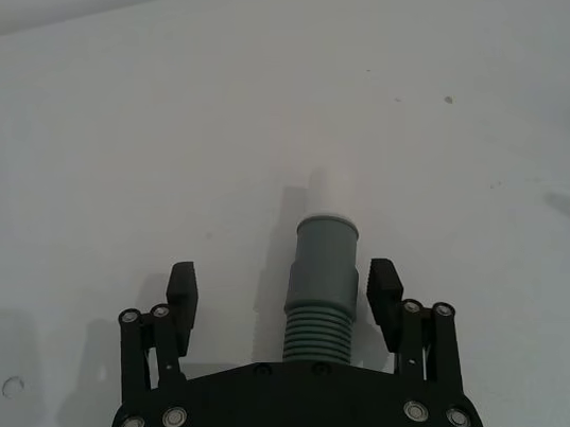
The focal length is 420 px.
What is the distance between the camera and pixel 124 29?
297 millimetres

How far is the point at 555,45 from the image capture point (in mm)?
307

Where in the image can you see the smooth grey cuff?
[326,246]

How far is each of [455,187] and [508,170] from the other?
36 mm

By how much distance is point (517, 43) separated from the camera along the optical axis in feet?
0.986

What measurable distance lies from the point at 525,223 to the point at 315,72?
0.145m

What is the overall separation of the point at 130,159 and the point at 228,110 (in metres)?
0.062

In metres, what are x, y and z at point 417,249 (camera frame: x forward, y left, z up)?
(0.195, -0.061, -0.017)

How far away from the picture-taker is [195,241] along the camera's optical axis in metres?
0.196

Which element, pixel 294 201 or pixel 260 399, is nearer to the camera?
pixel 260 399

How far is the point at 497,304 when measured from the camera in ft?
0.599

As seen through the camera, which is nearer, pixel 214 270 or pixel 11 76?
pixel 214 270

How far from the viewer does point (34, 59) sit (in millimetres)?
280

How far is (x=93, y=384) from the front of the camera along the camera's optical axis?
6.44 inches

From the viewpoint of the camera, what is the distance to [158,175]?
0.217 metres

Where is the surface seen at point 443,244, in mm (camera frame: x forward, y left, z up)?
(199, -74, -15)

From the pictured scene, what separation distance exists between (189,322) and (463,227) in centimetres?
13.8
